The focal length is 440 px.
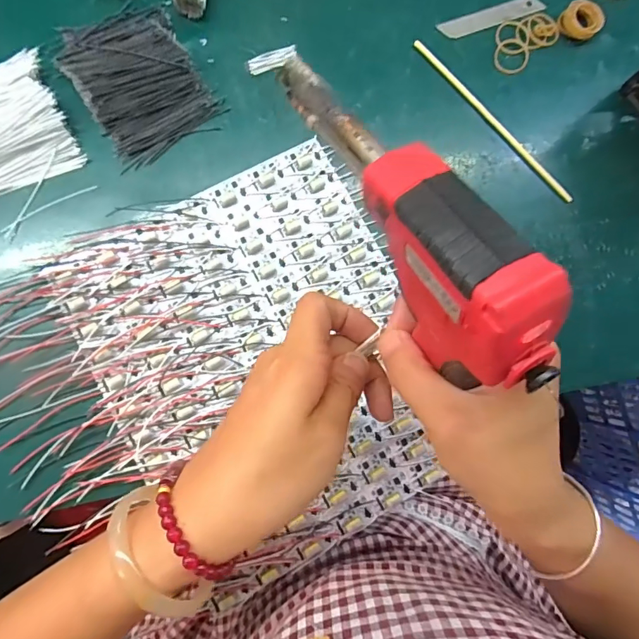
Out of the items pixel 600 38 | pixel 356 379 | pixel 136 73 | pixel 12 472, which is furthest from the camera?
pixel 600 38

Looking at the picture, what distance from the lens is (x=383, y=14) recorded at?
0.390m

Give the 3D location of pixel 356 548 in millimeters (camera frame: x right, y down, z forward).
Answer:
(30, 188, 361)

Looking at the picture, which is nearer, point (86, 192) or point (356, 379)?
point (356, 379)

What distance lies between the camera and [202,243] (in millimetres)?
355

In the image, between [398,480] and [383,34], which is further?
[383,34]

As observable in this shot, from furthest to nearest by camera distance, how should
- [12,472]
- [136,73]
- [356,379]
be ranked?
[136,73]
[12,472]
[356,379]

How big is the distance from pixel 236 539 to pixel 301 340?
0.294 feet

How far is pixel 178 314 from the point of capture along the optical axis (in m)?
0.346

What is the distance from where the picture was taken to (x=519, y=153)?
0.377 meters

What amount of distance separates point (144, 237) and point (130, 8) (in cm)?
20.2

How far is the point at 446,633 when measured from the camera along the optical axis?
22.0 centimetres

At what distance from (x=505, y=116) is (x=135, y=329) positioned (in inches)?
14.15

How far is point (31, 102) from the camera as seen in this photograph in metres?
0.342

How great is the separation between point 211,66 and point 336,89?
10.8 cm

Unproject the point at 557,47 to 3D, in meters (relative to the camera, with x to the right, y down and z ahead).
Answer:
(0.213, -0.244, 0.394)

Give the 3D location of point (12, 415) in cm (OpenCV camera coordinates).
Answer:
(-23.0, 7.2, 32.9)

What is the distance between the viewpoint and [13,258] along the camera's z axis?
0.348 m

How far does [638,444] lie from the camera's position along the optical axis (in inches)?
31.29

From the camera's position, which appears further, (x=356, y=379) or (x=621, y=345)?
(x=621, y=345)

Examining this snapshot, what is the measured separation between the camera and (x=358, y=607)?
25.2cm

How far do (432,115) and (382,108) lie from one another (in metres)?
0.043

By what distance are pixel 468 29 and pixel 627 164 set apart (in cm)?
18.3
